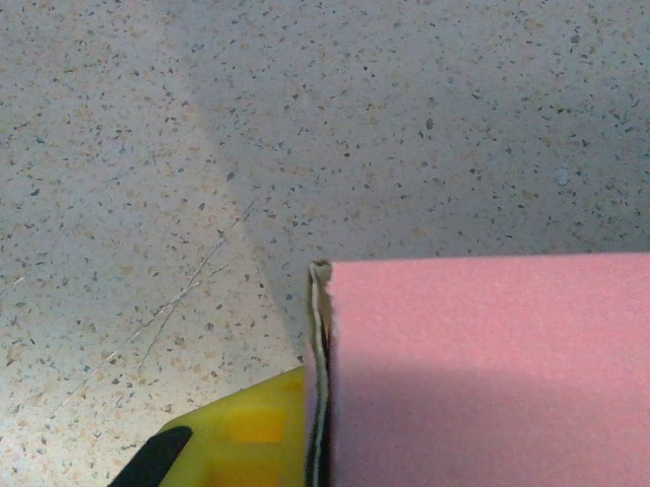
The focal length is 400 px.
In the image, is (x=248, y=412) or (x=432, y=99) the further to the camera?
(x=432, y=99)

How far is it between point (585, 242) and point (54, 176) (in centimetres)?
24.3

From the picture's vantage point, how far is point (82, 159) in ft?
0.606

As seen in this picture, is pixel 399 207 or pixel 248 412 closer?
pixel 248 412

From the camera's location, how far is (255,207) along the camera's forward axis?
178 mm

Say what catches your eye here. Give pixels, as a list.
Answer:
- pink panel (488,365)

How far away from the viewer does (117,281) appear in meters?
0.173

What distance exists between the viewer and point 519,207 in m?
0.175

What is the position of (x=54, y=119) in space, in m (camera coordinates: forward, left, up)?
(0.189, 0.131, 0.060)

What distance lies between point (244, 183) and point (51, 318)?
103mm

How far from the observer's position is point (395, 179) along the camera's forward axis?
0.587ft

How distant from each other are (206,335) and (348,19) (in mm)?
165

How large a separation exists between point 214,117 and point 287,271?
8.2 cm

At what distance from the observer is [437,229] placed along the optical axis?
174 millimetres

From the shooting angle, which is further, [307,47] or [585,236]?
[307,47]

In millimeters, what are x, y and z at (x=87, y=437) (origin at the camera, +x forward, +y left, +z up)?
(161, 98, -80)

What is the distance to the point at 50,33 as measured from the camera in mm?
199

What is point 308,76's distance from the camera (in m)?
0.190
